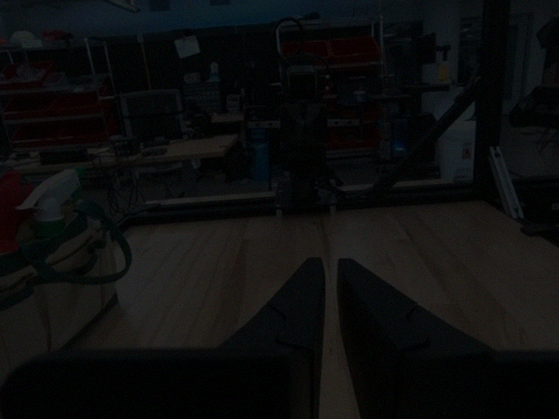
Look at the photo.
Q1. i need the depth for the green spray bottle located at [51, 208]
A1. About 42.9 cm.

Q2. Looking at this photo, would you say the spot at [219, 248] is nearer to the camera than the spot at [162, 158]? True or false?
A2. True.

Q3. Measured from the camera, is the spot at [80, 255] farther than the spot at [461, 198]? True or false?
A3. False.

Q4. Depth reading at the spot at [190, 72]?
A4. Estimated at 492.7 cm.

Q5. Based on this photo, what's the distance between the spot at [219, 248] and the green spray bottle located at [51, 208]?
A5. 26.5 cm

